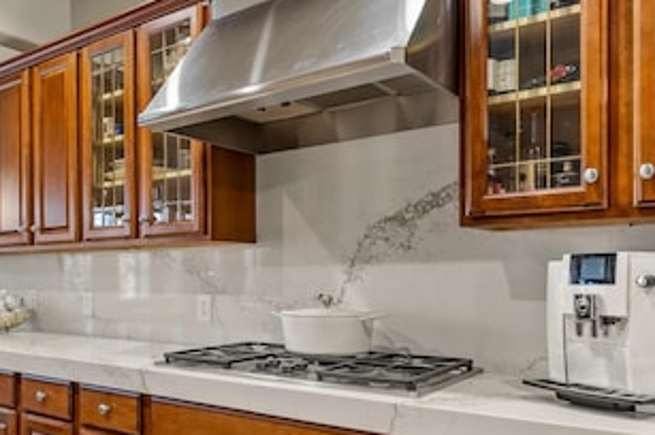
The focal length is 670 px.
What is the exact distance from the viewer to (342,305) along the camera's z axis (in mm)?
2544

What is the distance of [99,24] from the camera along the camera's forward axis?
9.70 feet

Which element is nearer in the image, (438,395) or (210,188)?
(438,395)

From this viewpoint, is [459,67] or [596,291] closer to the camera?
[596,291]

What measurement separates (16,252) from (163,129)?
6.14 ft

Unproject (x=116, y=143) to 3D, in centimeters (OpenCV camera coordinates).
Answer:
(-95, -33, 291)

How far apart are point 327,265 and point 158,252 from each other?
38.8 inches

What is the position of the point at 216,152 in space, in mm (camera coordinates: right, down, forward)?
(-447, -253, 2628)

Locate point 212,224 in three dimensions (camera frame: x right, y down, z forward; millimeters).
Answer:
(-459, 32, 2580)

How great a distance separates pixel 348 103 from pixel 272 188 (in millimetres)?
533

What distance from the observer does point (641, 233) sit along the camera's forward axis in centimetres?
201

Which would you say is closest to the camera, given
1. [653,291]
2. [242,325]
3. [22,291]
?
[653,291]

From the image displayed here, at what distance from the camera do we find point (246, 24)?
237 cm

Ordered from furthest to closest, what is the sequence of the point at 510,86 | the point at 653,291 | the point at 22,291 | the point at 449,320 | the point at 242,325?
the point at 22,291, the point at 242,325, the point at 449,320, the point at 510,86, the point at 653,291

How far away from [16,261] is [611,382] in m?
3.40

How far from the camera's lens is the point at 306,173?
2.69 metres

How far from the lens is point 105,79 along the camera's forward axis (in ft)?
9.72

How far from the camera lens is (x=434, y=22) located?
193 cm

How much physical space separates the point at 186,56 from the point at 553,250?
1404mm

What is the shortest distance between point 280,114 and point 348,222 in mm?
479

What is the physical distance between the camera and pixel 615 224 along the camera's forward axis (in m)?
2.01

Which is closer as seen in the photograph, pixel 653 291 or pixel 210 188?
pixel 653 291

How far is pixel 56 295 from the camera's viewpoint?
11.9 feet
